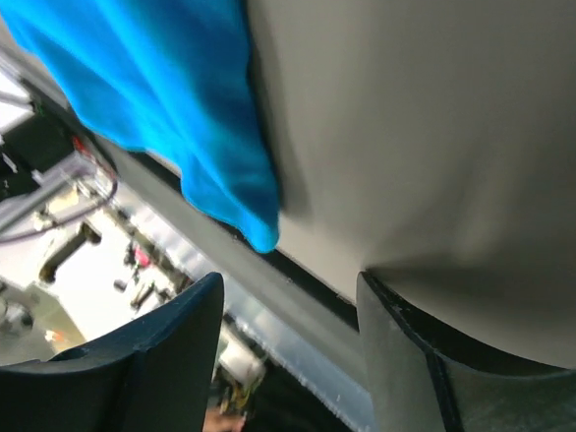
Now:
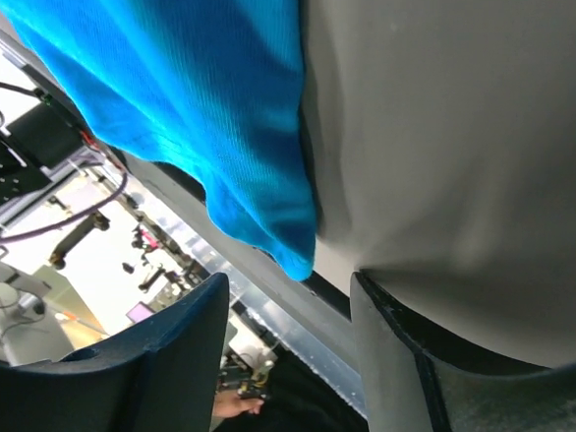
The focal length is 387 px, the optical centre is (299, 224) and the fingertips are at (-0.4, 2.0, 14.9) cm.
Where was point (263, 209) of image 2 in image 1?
[224, 170]
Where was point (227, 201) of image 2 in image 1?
[199, 177]
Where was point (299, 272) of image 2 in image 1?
[263, 242]
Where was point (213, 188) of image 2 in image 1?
[188, 168]
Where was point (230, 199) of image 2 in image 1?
[201, 174]
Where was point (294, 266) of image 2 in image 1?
[258, 236]
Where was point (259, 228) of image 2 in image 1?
[226, 199]
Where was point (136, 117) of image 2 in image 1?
[119, 104]
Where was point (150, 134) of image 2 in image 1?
[131, 119]
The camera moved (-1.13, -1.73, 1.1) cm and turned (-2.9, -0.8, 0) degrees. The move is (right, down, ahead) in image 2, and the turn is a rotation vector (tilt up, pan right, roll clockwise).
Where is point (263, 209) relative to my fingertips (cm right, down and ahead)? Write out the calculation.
Same point in image 1: (224, 170)
Lens distortion: small
Corrected for the turn = (224, 170) rotated by (2.9, 0.8, 0) degrees = (229, 150)
Disparity in y = 150 - 209 = -59 px
Pixels from centre = 150 - 224 = -74 px
Depth = (focal length * move down - pixels from centre * move ahead) / disparity = (387 * (-1.73) - (-74) * 1.1) / (-59) = (-669.51 - (-81.4)) / (-59) = -588.11 / (-59) = 10.0 cm
Right of the camera = (x - centre x) * depth / focal length = (263 - 299) * 10.0 / 387 = -0.9 cm
Down from the camera = (y - centre y) * depth / focal length = (209 - 224) * 10.0 / 387 = -0.4 cm
Offset = (right, down, depth) - fingertips = (-0.9, -0.4, 10.0) - (-0.4, 2.0, 14.9) = (-0.5, -2.4, -4.9) cm
Between the fingers? no
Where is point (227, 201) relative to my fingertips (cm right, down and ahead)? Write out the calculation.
Same point in image 1: (199, 177)
Lens distortion: small
Corrected for the turn = (199, 177) rotated by (2.9, 0.8, 0) degrees = (204, 157)
Disparity in y = 157 - 201 = -44 px
Pixels from centre = 157 - 224 = -67 px
Depth = (focal length * move down - pixels from centre * move ahead) / disparity = (387 * (-1.73) - (-67) * 1.1) / (-44) = (-669.51 - (-73.7)) / (-44) = -595.81 / (-44) = 13.5 cm
Right of the camera = (x - centre x) * depth / focal length = (227 - 299) * 13.5 / 387 = -2.5 cm
Down from the camera = (y - centre y) * depth / focal length = (201 - 224) * 13.5 / 387 = -0.8 cm
Offset = (right, down, depth) - fingertips = (-2.5, -0.8, 13.5) - (-0.4, 2.0, 14.9) = (-2.1, -2.8, -1.4) cm
Between the fingers? no
